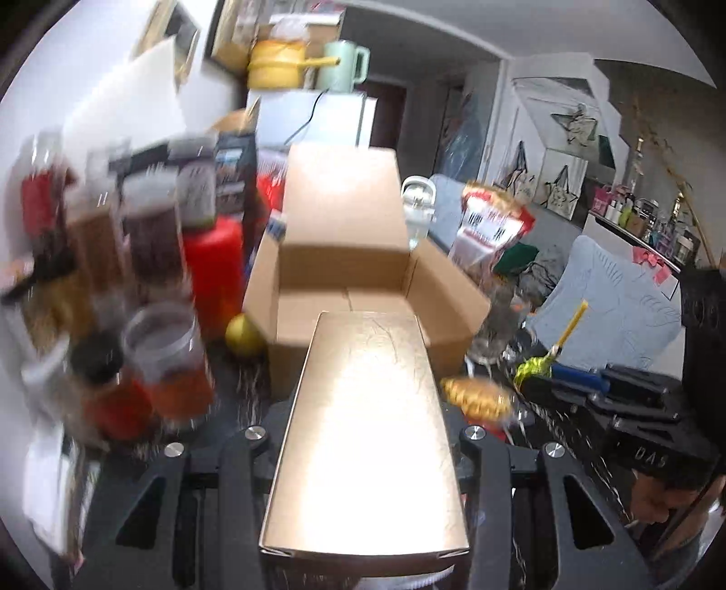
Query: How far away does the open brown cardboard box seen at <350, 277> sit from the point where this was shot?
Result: 0.50 meters
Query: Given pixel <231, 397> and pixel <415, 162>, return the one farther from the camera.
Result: Pixel <415, 162>
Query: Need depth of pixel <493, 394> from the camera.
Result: 0.28 meters
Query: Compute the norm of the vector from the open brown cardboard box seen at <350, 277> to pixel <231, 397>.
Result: 0.30 meters
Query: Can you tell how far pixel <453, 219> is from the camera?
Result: 0.90 meters
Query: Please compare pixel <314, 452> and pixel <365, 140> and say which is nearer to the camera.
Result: Pixel <314, 452>
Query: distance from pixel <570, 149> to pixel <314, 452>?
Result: 2.95 meters
